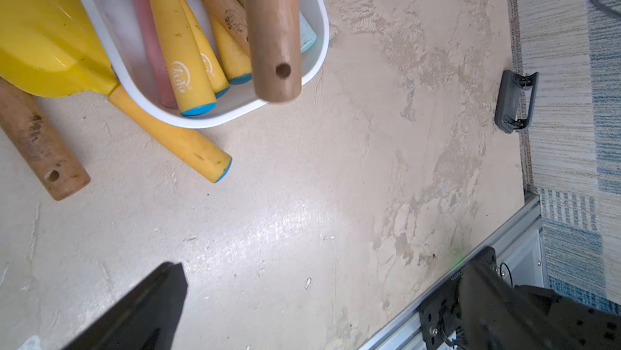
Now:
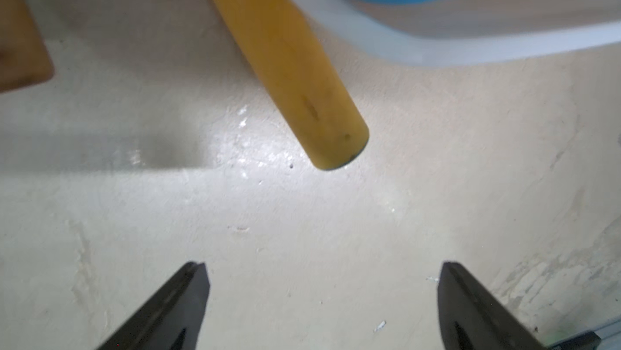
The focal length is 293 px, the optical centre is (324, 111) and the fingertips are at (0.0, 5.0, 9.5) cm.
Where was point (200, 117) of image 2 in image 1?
[153, 184]
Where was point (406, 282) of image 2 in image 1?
[311, 245]
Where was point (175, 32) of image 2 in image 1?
[132, 150]
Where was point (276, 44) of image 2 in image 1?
[175, 137]
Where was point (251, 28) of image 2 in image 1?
[164, 135]
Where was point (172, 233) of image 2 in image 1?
[153, 252]
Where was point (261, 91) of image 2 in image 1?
[179, 161]
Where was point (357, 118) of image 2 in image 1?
[221, 153]
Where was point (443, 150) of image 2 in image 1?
[292, 157]
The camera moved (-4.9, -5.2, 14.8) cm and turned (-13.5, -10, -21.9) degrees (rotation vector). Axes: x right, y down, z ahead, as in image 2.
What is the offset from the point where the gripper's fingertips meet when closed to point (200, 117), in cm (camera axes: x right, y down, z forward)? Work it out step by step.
Same point in image 1: (153, 184)
Lens distortion: small, but non-square pixels can throw off triangulation
Depth by eye: about 11.1 cm
Right of the camera = (x - centre x) * depth / focal length = (200 - 324) * 11.1 / 293 = -4.7 cm
Down from the camera = (y - centre y) * depth / focal length = (117 - 111) * 11.1 / 293 = 0.2 cm
From the fingertips = (right, down, depth) - fingertips = (-4.7, 0.2, 11.1) - (0.0, 5.0, 9.5) = (-4.7, -4.8, 1.6) cm
Between the fingers? no
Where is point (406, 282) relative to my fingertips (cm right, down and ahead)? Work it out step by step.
Same point in image 1: (311, 245)
Lens distortion: small
Without the rotation = (311, 245) rotated by (13.5, 10, 21.9) degrees = (327, 165)
Shift in y = 165 - 282 = -117 px
Pixels from centre = 165 - 111 = 54 px
Depth = (focal length * move down - pixels from centre * move ahead) / shift = (293 * (-5.2) - 54 * 14.8) / (-117) = (-1523.6 - 799.2) / (-117) = -2322.8 / (-117) = 19.9 cm
Right of the camera: about 5.6 cm
Down from the camera: about 11.0 cm
From the fingertips = (right, down, depth) - fingertips = (5.6, 11.0, 19.9) - (0.0, 5.0, 9.5) = (5.6, 6.0, 10.4) cm
Between the fingers? no
